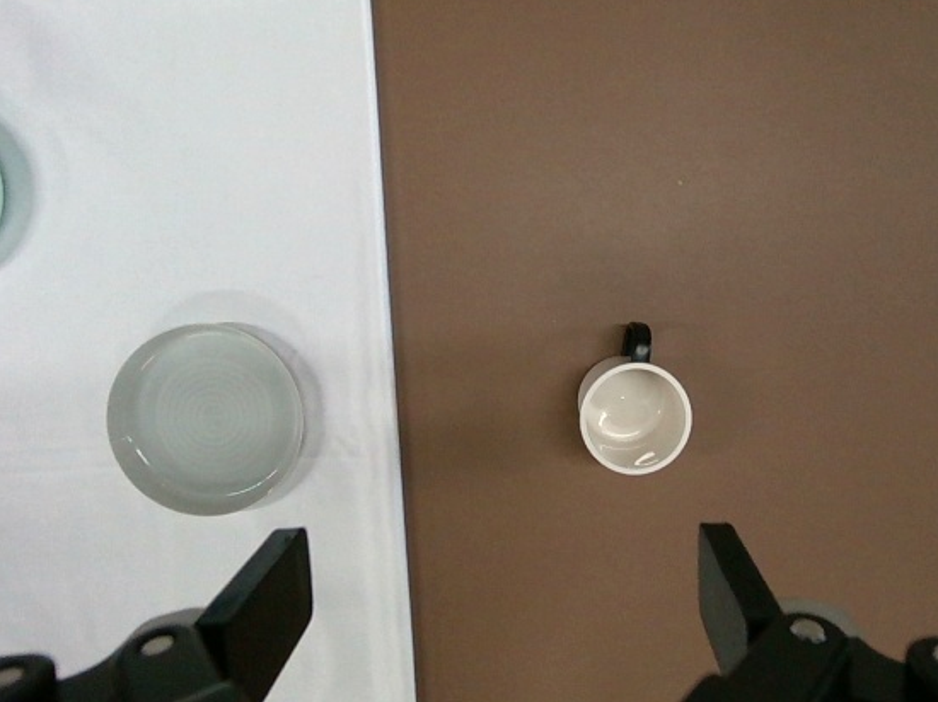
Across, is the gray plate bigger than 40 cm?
no
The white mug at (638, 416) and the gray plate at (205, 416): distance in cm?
Around 41.7 cm, point to point.
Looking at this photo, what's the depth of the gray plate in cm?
Roughly 63.1 cm from the viewpoint.
